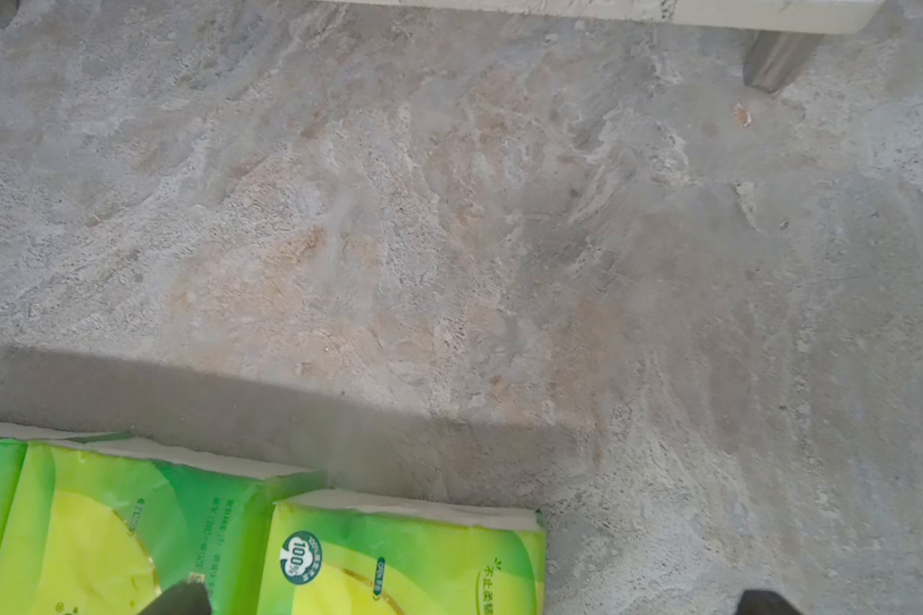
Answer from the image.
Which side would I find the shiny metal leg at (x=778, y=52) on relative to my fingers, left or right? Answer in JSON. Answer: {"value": "right"}
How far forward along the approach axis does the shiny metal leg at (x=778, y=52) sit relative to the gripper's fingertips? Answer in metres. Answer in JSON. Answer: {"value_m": 0.204}
